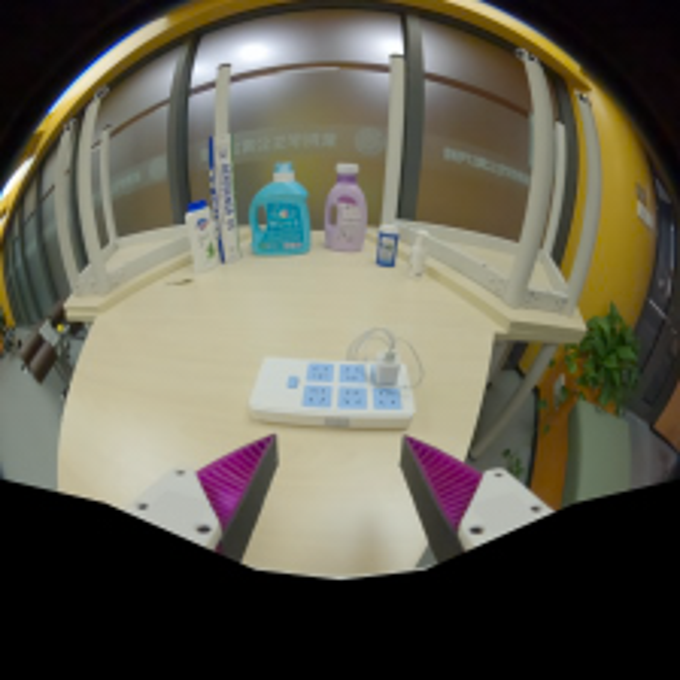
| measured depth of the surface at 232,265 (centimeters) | 70 |
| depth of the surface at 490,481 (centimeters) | 9 |
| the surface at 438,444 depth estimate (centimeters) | 30 |
